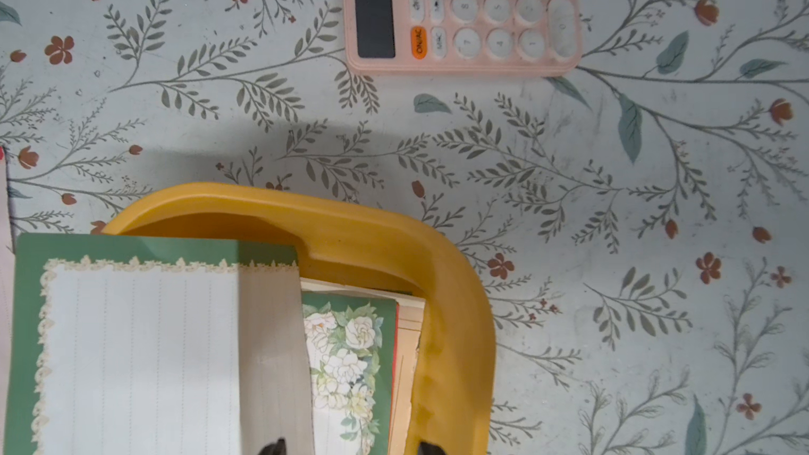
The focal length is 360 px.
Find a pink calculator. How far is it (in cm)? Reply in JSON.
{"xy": [479, 11], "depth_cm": 20.7}
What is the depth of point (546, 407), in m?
0.21
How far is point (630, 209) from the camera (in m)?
0.22
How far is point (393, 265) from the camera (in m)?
0.18
